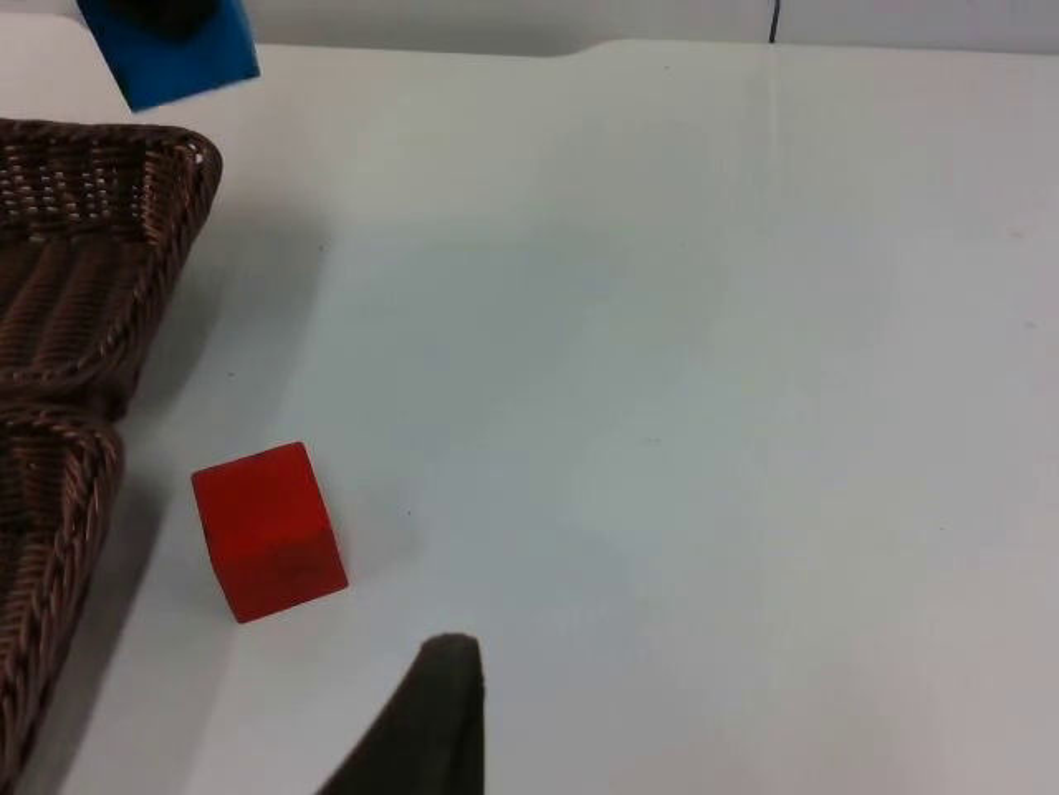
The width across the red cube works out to 4.7 cm.
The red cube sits 40.1 cm from the camera.
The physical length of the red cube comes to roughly 6.7 cm.
